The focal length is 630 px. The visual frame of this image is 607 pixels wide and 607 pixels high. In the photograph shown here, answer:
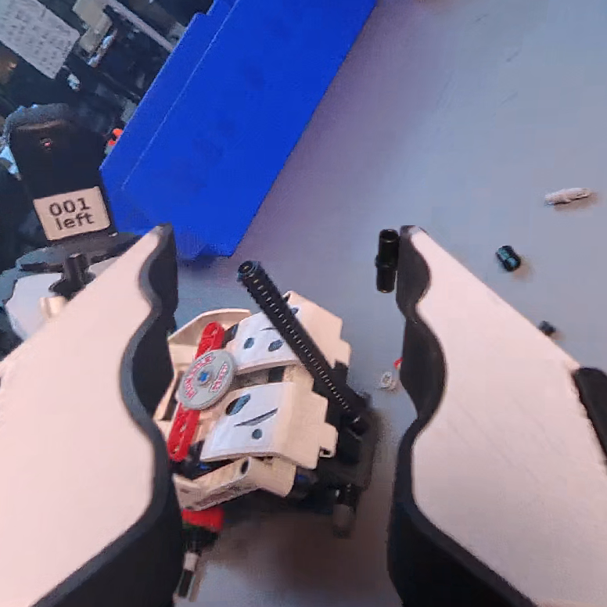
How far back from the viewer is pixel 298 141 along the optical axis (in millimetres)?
526

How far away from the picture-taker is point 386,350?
0.287m

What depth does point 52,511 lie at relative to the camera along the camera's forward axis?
71mm

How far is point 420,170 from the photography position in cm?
34.5

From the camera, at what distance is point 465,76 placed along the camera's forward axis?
358mm

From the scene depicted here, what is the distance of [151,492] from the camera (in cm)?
7.4
